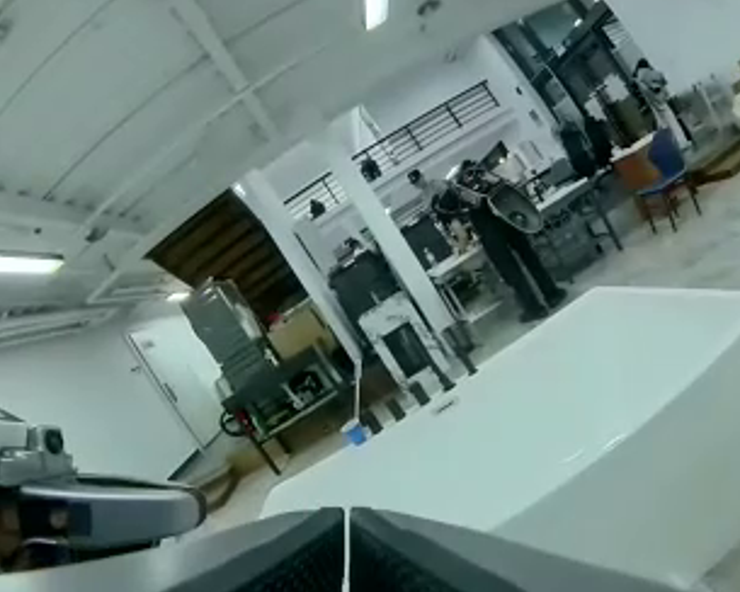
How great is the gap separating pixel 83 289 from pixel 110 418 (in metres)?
1.563

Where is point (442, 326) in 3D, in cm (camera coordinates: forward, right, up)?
(329.1, 66.1, -27.0)

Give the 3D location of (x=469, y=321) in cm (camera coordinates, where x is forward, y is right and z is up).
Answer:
(330.3, 91.0, -22.6)

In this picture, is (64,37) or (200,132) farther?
(200,132)

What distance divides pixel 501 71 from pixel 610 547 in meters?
6.244

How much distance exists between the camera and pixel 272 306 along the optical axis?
4.250 meters

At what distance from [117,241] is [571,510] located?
13.744 ft

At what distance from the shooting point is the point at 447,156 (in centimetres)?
541.0

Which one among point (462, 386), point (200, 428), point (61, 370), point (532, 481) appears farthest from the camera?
point (200, 428)

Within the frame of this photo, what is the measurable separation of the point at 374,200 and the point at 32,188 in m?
2.766

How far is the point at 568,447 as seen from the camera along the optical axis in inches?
24.75

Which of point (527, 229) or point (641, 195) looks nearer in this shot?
point (527, 229)

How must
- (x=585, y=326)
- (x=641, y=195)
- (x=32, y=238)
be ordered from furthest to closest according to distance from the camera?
(x=641, y=195) → (x=32, y=238) → (x=585, y=326)

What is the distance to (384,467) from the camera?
3.274 feet

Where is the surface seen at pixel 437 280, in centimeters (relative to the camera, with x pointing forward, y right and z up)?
(324.4, 60.3, 14.3)

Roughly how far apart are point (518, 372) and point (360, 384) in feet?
8.073

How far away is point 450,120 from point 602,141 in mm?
2635

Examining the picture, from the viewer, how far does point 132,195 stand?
115.81 inches

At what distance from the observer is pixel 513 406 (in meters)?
0.909

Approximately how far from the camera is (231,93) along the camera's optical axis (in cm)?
260.8

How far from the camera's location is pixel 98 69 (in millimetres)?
1617

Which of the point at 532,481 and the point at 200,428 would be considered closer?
the point at 532,481

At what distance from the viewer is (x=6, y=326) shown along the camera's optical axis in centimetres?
264.8
